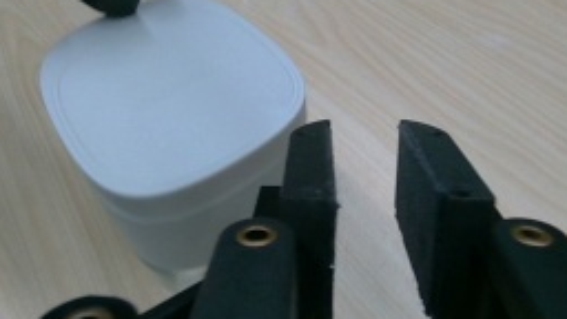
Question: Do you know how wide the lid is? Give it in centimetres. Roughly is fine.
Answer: About 7 centimeters.

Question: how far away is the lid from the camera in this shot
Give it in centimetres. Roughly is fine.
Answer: About 15 centimeters.

